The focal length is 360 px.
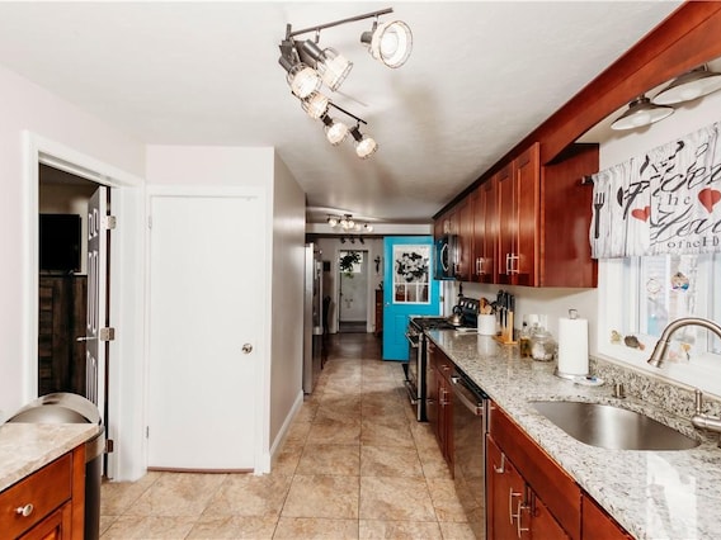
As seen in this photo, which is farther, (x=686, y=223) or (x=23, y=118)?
(x=23, y=118)

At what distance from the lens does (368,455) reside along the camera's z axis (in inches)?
117

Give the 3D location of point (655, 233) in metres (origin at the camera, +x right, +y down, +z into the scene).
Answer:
(1.29, -0.16, 1.57)

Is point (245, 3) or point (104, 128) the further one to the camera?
point (104, 128)

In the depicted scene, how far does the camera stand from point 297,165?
310 centimetres

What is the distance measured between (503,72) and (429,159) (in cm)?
125

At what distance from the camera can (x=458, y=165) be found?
9.92 feet

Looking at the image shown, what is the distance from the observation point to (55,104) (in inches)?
74.9

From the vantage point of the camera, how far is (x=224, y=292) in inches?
106

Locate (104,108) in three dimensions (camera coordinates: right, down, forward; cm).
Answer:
(-144, -91, 206)

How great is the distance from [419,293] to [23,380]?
5.45 meters

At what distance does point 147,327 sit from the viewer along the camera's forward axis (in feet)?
8.69

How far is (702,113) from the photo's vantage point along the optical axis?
1.43m

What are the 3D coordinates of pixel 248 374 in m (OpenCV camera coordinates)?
(-0.83, 0.77, 2.69)

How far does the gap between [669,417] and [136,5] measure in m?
2.51

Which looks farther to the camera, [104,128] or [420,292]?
[420,292]

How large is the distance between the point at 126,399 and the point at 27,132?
70.9 inches

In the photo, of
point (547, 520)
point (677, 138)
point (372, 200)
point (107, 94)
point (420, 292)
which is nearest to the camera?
point (547, 520)

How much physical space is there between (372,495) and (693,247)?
2.26 meters

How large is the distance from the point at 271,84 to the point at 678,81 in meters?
1.65

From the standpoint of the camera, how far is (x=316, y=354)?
4897 millimetres

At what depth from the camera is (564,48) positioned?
142 centimetres

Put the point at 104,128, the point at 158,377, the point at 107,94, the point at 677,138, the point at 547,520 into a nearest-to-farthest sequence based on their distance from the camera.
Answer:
the point at 547,520, the point at 677,138, the point at 107,94, the point at 104,128, the point at 158,377
